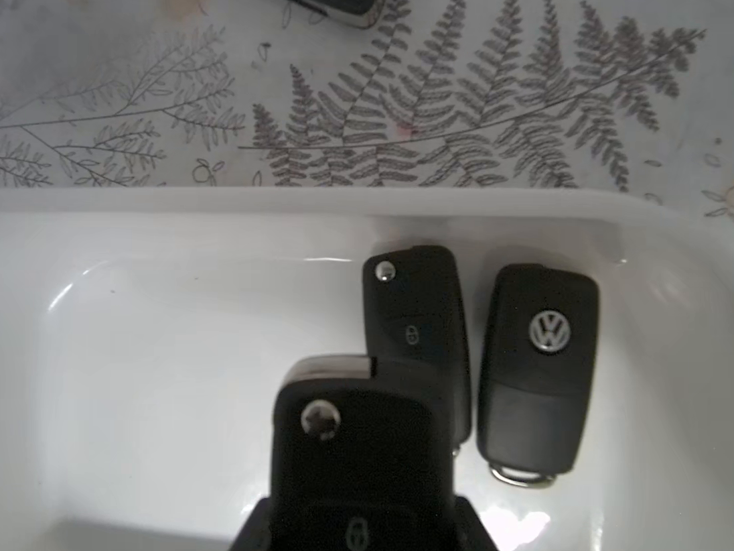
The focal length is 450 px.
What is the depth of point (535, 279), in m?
0.144
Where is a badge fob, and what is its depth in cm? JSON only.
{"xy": [538, 365], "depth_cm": 14.4}
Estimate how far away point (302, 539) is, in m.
0.080
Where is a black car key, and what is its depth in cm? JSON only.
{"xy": [353, 474], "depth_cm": 7.8}
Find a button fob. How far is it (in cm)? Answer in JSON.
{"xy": [415, 323], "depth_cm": 15.0}
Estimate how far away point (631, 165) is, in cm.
15.6
